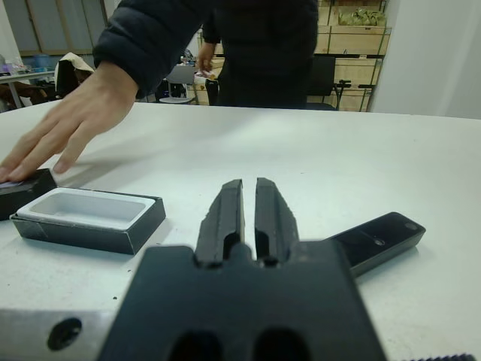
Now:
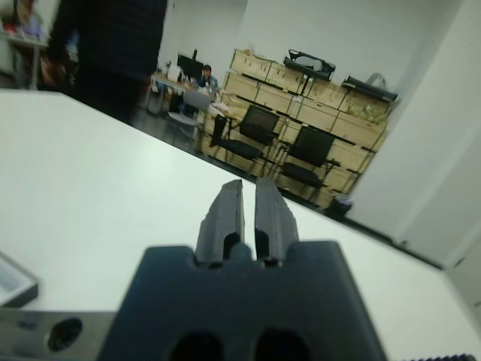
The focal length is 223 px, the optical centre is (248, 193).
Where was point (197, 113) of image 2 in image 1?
[186, 90]
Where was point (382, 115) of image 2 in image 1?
[378, 13]
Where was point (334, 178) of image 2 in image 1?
[348, 101]
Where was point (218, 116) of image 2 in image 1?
[208, 82]
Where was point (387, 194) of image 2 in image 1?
[409, 96]
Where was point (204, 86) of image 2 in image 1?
[180, 61]
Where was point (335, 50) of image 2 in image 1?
out of view
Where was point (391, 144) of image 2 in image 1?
[397, 40]
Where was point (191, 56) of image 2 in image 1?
hidden
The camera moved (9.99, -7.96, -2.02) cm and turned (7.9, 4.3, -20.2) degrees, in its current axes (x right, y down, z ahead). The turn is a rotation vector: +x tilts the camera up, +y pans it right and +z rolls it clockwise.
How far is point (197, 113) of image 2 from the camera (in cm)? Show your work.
Same point in image 1: (186, 90)
Lens distortion: small
Corrected for the turn = (186, 90) rotated by (-7.9, -4.3, 20.2) degrees = (205, 106)
Parallax in x = 205 - 197 = 8 px, too small to triangulate
Depth by eye ≈ 296.7 cm
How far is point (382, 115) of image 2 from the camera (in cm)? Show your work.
Same point in image 1: (378, 13)
Lens distortion: small
Corrected for the turn = (378, 13) rotated by (-7.9, -4.3, 20.2) degrees = (390, 110)
Parallax in x = 390 - 382 = 8 px, too small to triangulate
Depth by eye ≈ 243.6 cm
